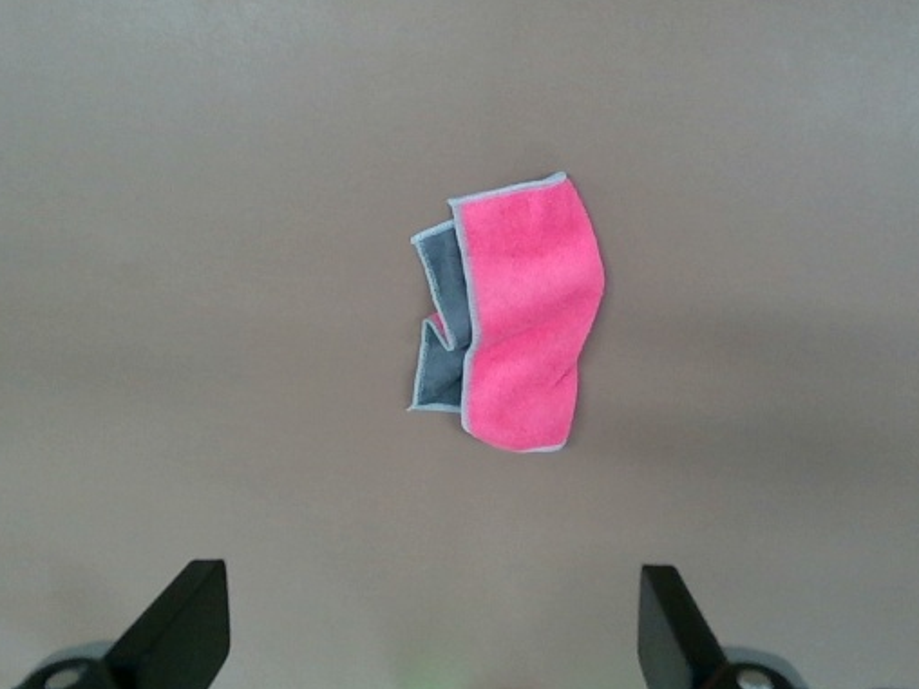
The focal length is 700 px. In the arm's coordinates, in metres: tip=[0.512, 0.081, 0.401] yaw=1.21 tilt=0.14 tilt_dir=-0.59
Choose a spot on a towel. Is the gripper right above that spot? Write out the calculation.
Towel: at (512, 268)
Going straight down, the gripper lands at: (483, 275)
Error right in the image: about 0.023 m
Error up in the image: about 0.005 m
Image right, in the arm's axes = (cos(yaw), sin(yaw)) = (cos(1.21), sin(1.21)) = (0.353, 0.936)
Image up, in the arm's axes = (-sin(yaw), cos(yaw)) = (-0.936, 0.353)
Move = error right * image right + error up * image up = 0.023 * (0.353, 0.936) + 0.005 * (-0.936, 0.353) = (0.003, 0.023) m
Goal = tip + move = (0.512, 0.081) + (0.003, 0.023) = (0.515, 0.104) m
Length of the move = sqrt(0.003^2 + 0.023^2) = 0.023 m
Lined up (within 0.02 m)? 0.023 >= 0.02, so no
